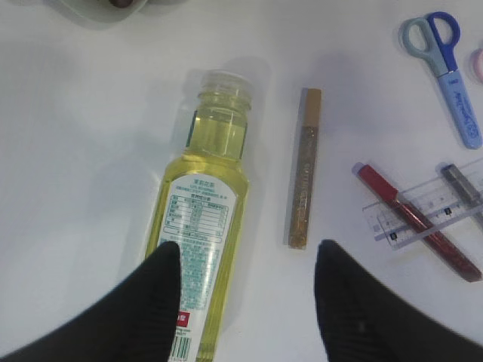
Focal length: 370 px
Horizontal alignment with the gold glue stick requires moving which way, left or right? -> right
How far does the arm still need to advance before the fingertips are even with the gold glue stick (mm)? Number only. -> 174
